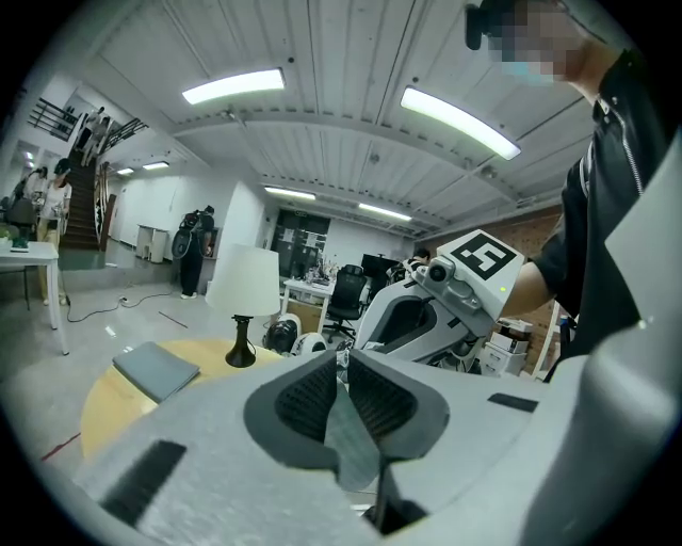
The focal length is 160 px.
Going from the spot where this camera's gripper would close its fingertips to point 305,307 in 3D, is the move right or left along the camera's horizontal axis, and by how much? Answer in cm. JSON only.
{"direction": "left", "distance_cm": 47.6}

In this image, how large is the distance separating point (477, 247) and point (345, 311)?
7.738 feet

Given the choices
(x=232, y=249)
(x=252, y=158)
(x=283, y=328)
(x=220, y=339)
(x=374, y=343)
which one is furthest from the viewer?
(x=252, y=158)

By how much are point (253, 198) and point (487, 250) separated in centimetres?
440.8

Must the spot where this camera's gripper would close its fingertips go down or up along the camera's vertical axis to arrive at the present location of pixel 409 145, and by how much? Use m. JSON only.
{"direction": "up", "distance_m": 1.610}

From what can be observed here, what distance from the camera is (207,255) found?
259.2cm

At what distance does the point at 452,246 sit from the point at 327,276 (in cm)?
319.2

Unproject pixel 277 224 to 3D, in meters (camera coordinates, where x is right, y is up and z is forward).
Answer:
(-1.865, 1.360, 4.450)

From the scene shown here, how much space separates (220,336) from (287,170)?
3.43 meters

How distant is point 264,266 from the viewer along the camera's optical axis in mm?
415

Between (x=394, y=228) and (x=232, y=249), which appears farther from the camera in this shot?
(x=394, y=228)

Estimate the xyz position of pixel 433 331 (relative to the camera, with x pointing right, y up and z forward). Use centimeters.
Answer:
(7.9, -5.2, 12.2)

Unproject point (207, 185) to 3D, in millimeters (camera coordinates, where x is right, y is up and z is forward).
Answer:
(-2955, 1896, 2687)

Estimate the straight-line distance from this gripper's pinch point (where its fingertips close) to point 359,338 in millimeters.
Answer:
25

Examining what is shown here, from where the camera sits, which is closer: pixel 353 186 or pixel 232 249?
pixel 232 249

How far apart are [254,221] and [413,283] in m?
4.44

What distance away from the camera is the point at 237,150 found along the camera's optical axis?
2456 millimetres

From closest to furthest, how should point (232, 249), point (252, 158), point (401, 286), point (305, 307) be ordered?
point (401, 286)
point (232, 249)
point (305, 307)
point (252, 158)

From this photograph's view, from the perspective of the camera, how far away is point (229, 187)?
2747 mm

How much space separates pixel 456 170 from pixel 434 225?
2.23 meters

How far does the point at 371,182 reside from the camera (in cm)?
310.3

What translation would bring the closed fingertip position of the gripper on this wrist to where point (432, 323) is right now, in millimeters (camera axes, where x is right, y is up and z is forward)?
(74, 6, 19)

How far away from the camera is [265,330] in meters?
2.15

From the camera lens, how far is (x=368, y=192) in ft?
11.62

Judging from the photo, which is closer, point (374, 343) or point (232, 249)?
point (374, 343)

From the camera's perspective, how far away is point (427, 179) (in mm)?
2432

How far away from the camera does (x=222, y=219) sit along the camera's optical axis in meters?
2.74
